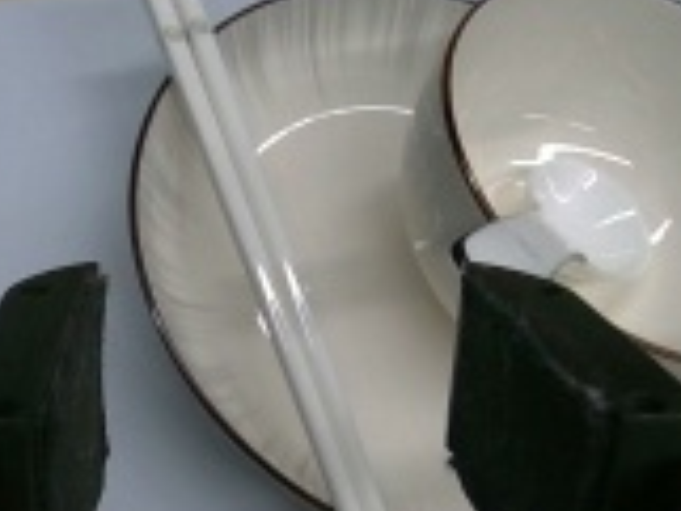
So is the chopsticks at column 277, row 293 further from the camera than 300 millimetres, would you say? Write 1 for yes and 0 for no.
0
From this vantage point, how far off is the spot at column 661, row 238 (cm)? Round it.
approx. 28 centimetres
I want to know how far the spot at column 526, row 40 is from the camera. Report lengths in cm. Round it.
approx. 26 centimetres
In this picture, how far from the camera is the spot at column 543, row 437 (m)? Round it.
approx. 0.09 metres
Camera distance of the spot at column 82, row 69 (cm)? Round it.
approx. 29 centimetres
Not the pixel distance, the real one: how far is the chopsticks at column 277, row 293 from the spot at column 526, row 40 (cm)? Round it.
approx. 10 centimetres
